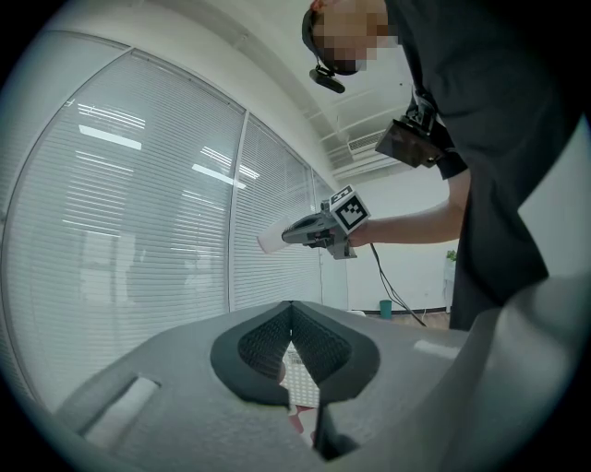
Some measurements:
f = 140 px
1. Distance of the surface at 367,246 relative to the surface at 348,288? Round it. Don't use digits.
eighty-five centimetres
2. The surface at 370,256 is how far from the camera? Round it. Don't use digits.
two hundred thirty-four centimetres
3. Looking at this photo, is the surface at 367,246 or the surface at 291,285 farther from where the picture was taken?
the surface at 367,246
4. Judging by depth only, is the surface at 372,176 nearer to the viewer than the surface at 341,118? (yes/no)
no
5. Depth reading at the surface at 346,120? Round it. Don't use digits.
two hundred five centimetres
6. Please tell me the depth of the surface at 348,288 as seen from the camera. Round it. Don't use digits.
two hundred forty-one centimetres
